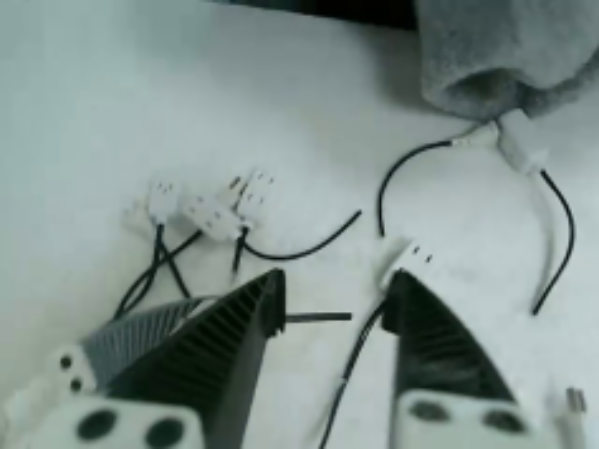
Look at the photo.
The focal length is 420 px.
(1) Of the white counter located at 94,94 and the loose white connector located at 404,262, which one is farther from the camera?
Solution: The white counter
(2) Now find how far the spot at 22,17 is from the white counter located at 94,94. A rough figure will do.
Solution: 9 in
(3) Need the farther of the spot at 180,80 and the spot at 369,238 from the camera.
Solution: The spot at 180,80
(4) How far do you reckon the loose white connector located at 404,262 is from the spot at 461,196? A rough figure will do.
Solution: 3 in
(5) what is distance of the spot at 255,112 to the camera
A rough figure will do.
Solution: 18 in
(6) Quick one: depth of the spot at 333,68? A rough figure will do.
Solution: 18 in
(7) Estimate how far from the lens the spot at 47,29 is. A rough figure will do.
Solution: 23 in
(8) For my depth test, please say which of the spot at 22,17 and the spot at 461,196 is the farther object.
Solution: The spot at 22,17
